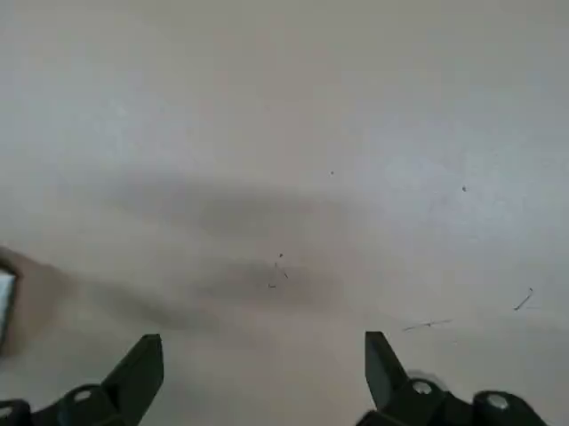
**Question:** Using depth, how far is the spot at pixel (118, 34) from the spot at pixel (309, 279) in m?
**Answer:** approximately 0.273 m

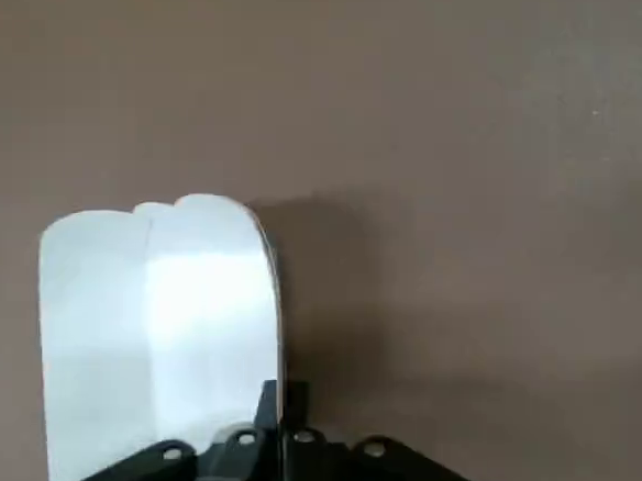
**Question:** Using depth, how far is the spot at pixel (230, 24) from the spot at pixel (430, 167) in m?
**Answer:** approximately 0.106 m

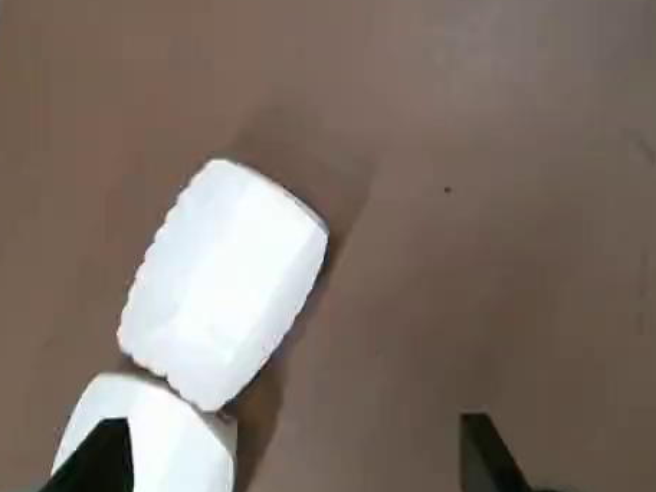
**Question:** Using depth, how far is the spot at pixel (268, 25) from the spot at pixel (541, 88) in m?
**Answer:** approximately 0.156 m

